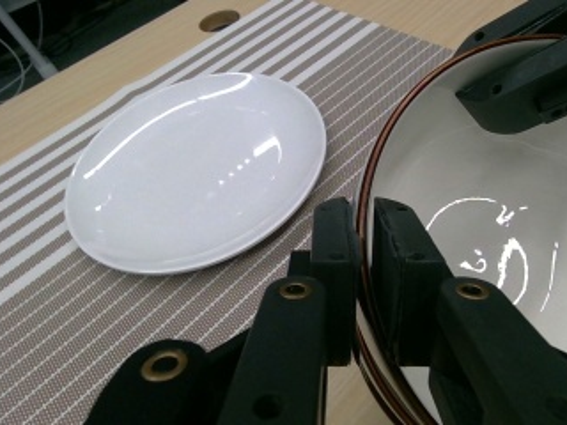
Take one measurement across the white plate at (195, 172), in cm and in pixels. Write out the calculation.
Actual size ≈ 19.6 cm
Edge pixels: (67, 216), (324, 131)
Size in pixels = sqrt((324 - 67)^2 + (216 - 131)^2) = 271 px
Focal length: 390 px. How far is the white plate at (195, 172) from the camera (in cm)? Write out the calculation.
Depth = focal length * actual size / size in pixels = 390 * 19.6 / 271 = 28.2 cm
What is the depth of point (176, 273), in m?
0.23
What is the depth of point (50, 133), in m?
0.36
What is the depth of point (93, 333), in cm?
23.5
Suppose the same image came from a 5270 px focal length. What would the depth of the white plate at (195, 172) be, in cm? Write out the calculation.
Depth = focal length * actual size / size in pixels = 5270 * 19.6 / 271 = 381.2 cm
